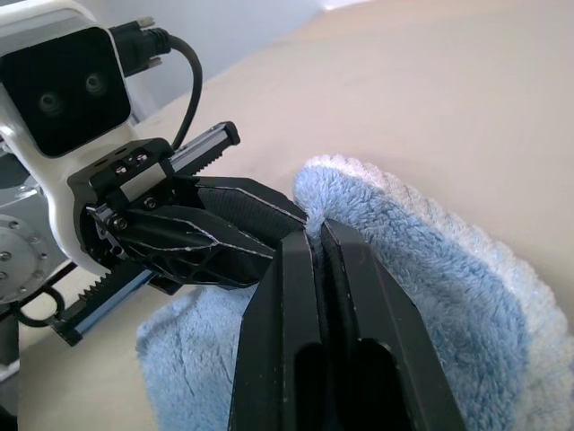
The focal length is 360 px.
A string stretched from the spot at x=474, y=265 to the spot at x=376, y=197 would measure 29 mm.
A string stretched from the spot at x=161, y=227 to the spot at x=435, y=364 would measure 96 mm.
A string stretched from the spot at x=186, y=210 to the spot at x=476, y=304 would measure 91 mm.
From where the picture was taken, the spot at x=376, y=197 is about 95 mm away.
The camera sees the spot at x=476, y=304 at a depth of 80 mm.
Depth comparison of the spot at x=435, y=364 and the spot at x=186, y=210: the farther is the spot at x=186, y=210.
